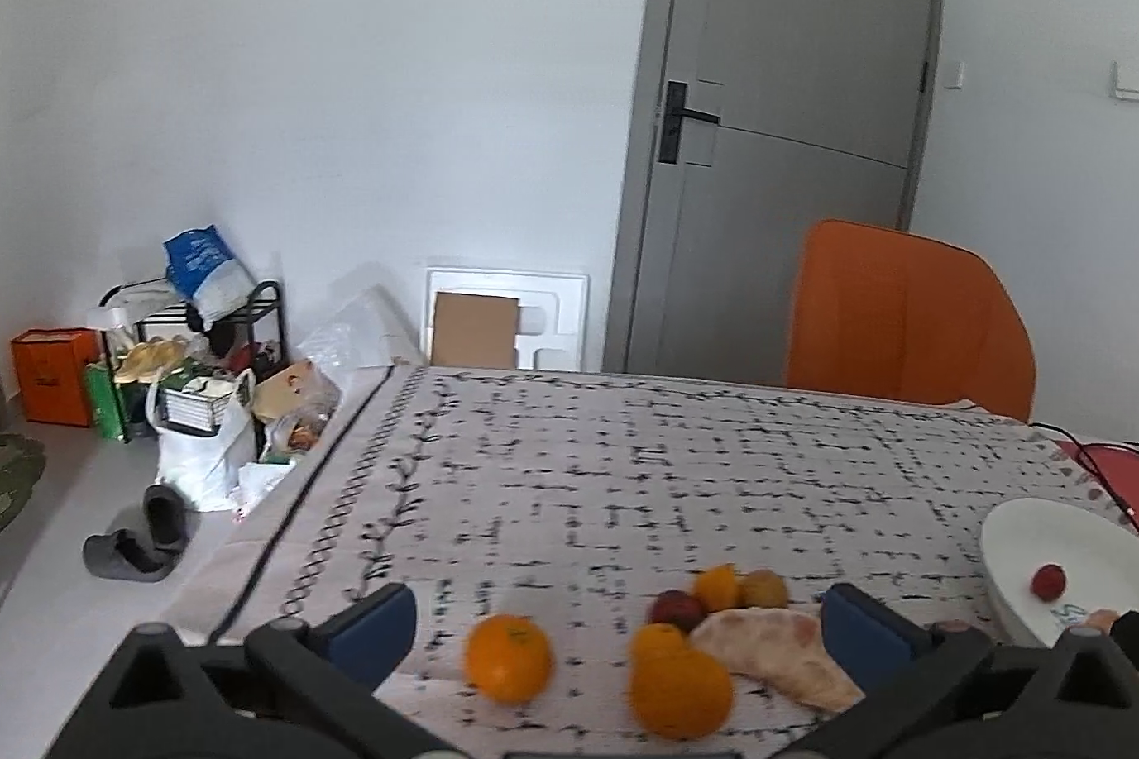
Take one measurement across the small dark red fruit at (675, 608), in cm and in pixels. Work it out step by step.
Real size: about 2.6 cm
Opposite edges: (653, 603), (705, 617)
Size in the image = sqrt((705 - 653)^2 + (617 - 603)^2) = 54 px
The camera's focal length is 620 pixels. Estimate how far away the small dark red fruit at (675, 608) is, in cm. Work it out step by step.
Depth = focal length * real size / size in the image = 620 * 2.6 / 54 = 29.9 cm
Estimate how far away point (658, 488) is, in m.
0.41
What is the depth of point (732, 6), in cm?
136.5
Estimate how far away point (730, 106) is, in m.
1.51
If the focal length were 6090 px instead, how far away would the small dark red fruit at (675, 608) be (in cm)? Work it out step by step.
Depth = focal length * real size / size in the image = 6090 * 2.6 / 54 = 293.2 cm
